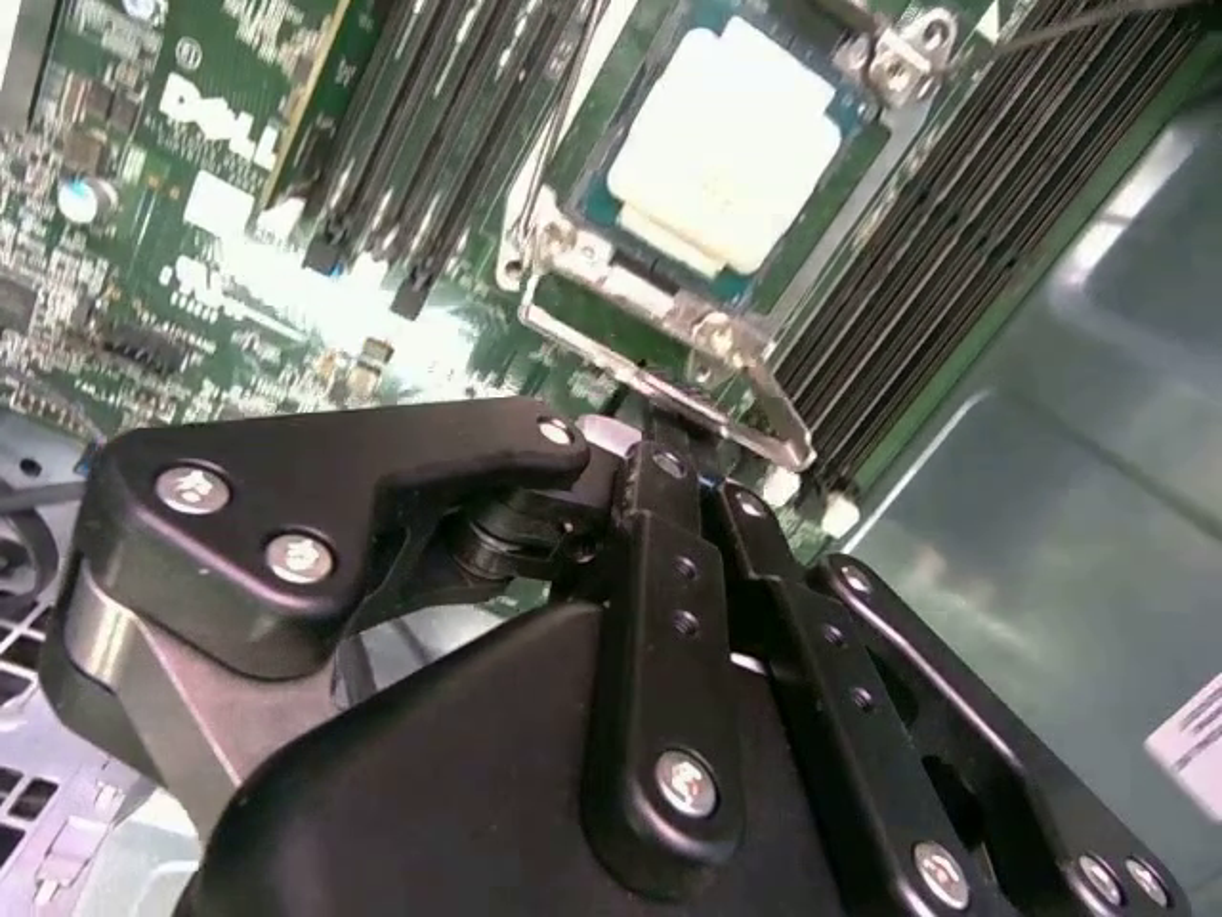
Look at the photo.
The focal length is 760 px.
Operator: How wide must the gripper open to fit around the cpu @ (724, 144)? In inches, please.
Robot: 1.7 in
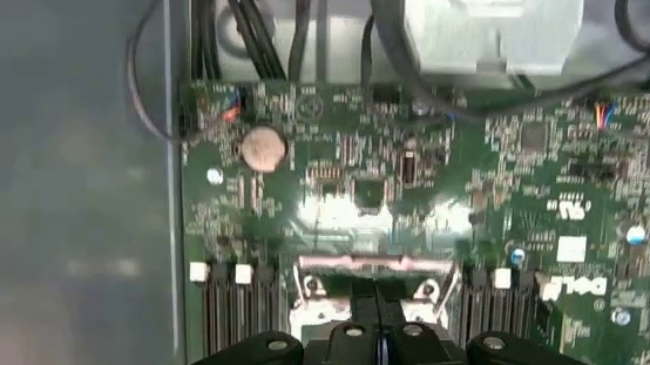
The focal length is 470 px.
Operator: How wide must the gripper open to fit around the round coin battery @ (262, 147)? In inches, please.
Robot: 0.8 in
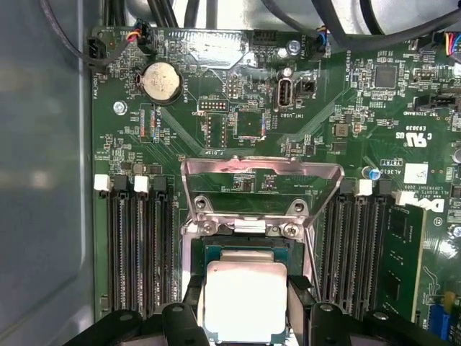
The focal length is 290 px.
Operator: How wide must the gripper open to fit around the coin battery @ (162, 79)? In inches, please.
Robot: 0.8 in
